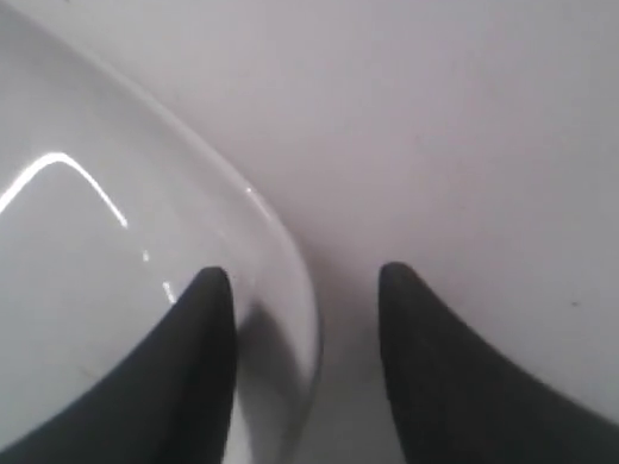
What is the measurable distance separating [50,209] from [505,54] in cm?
12.5

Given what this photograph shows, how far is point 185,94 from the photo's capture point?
160 mm

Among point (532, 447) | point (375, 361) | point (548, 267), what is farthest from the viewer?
point (548, 267)

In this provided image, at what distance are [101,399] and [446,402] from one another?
0.047 m

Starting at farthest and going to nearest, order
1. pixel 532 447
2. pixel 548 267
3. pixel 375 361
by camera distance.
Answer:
pixel 548 267 → pixel 375 361 → pixel 532 447

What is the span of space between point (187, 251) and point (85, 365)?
0.124 ft

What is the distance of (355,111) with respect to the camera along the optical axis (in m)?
0.151

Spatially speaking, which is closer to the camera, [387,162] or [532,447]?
[532,447]

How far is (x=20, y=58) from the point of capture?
6.55 inches

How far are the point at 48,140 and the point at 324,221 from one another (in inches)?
3.17

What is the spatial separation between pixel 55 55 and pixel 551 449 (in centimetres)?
15.9

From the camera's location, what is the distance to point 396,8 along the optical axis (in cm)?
15.2

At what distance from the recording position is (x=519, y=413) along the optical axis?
0.246 ft

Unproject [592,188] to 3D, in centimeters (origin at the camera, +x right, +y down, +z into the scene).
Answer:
(6.6, -1.0, 14.0)

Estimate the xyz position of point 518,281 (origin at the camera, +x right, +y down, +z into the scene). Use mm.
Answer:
(49, 11, 141)

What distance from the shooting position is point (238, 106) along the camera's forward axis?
157 millimetres

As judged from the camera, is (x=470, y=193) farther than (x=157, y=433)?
Yes

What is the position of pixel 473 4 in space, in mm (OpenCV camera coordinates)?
(42, -59, 149)

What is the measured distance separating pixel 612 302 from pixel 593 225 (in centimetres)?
1.8

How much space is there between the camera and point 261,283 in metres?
0.147

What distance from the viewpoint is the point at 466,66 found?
0.484ft

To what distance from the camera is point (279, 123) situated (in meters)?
0.155

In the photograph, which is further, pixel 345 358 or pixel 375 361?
pixel 345 358
